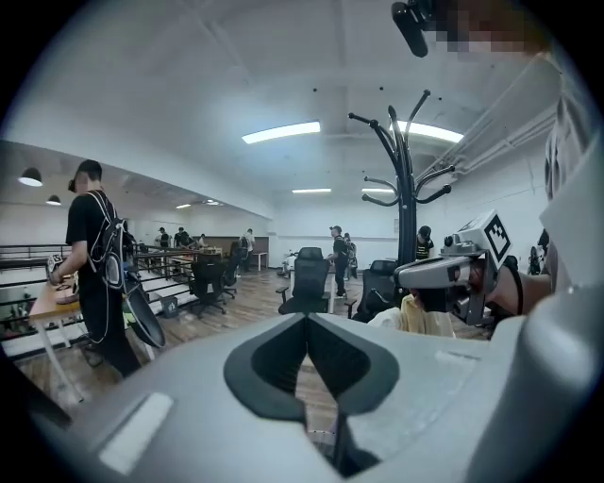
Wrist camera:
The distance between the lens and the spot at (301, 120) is two hundred seventeen centimetres.
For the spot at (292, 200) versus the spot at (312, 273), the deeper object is the spot at (292, 200).
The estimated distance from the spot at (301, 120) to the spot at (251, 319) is three hundred fifty-seven centimetres.
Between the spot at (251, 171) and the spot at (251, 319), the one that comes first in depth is the spot at (251, 319).
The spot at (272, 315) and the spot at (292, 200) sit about four hundred fourteen centimetres from each other.
